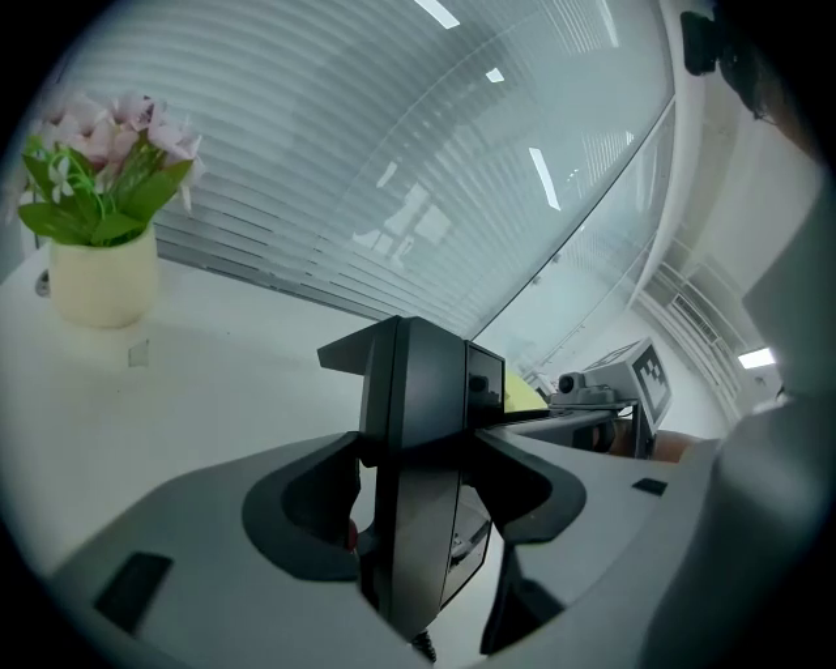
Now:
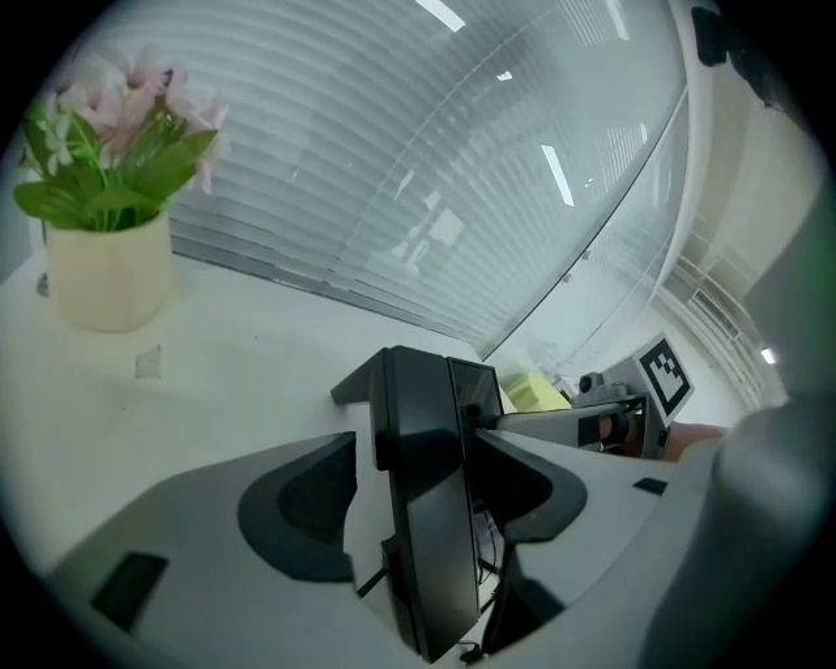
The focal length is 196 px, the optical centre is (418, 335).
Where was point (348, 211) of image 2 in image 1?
[323, 212]
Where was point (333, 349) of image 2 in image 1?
[308, 345]
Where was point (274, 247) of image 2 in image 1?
[254, 247]
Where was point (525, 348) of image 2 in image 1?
[503, 345]
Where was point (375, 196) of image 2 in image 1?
[349, 198]
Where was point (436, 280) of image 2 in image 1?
[412, 277]
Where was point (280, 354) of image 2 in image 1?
[258, 350]
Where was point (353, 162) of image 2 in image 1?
[327, 166]
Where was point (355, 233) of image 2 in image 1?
[331, 233]
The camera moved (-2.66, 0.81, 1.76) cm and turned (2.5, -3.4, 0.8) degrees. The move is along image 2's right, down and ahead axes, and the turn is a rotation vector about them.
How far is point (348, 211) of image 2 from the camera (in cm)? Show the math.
In image 1: (323, 212)
Lens distortion: too large to triangulate
Depth ≈ 23.8 cm
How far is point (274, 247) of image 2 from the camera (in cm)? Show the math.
In image 1: (254, 247)
Lens distortion: too large to triangulate
Depth ≈ 22.9 cm
